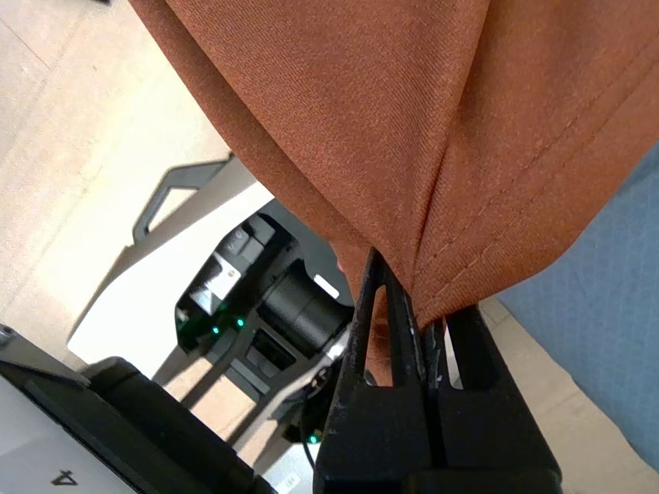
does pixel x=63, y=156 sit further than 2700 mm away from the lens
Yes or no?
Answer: no
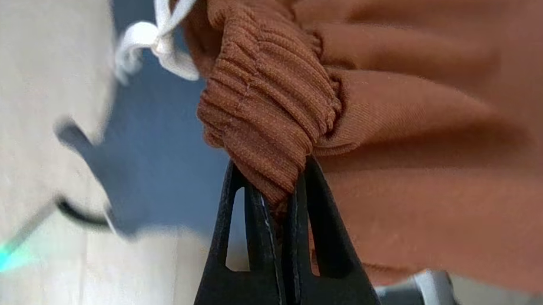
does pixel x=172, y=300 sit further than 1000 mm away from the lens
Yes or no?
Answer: no
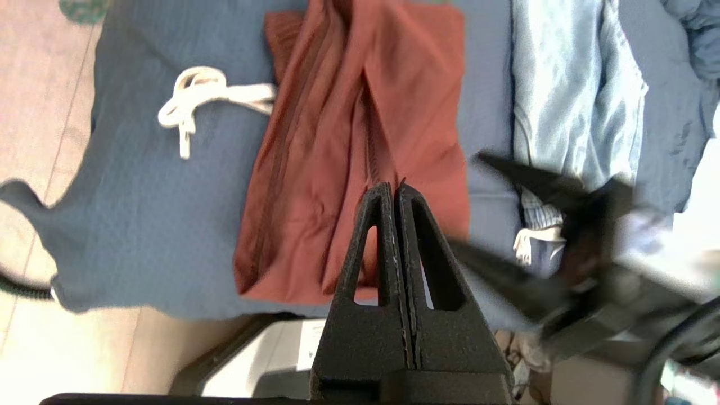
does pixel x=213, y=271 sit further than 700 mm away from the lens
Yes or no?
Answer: no
